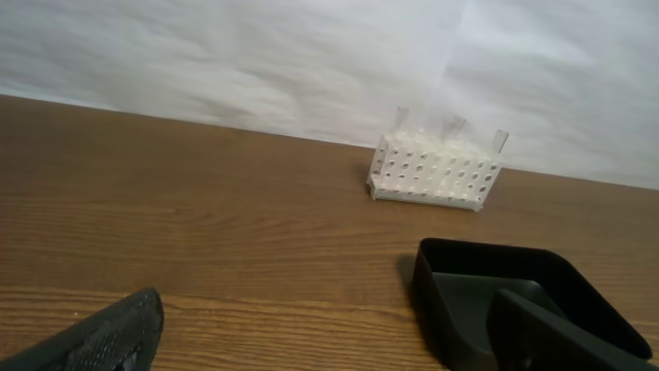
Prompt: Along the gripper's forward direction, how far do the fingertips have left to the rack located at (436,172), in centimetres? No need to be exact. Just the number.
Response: 37

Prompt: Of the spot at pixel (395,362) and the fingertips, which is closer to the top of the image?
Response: the fingertips

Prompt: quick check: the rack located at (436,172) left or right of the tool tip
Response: right

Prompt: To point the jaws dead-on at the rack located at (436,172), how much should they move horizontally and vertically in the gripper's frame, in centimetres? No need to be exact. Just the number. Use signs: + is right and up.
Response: [15, -12]

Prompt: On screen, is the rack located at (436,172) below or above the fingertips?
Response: above

